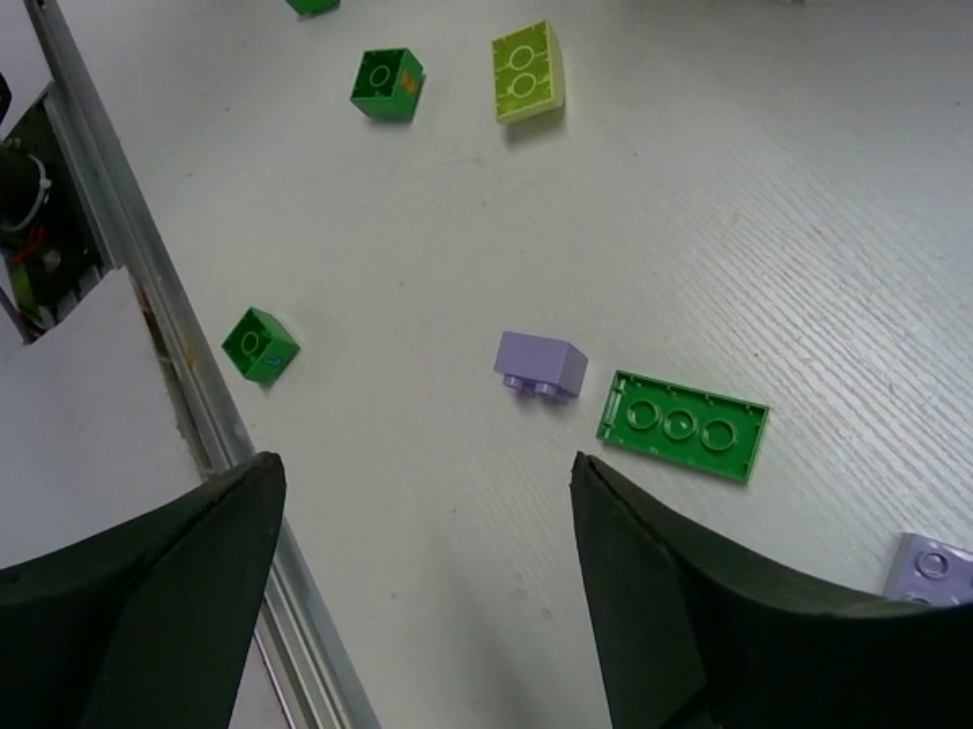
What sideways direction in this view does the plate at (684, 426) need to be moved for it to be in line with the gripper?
left
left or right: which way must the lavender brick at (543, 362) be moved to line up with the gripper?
left
